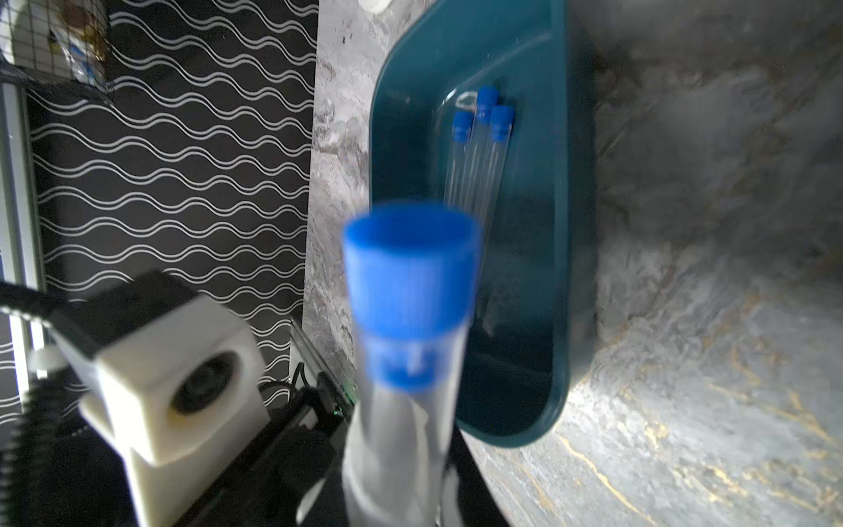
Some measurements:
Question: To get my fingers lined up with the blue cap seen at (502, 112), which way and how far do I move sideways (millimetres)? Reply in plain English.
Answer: My estimate is 63 millimetres to the right.

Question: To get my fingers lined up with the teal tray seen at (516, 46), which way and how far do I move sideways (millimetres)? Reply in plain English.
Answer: My estimate is 72 millimetres to the right.

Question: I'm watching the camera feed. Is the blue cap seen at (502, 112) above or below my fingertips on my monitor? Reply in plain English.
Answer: The blue cap seen at (502, 112) appears above the fingertips in the picture.

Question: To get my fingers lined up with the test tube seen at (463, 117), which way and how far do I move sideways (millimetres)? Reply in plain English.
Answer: My estimate is 42 millimetres to the right.

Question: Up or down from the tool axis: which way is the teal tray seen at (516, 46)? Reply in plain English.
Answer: Shift up.

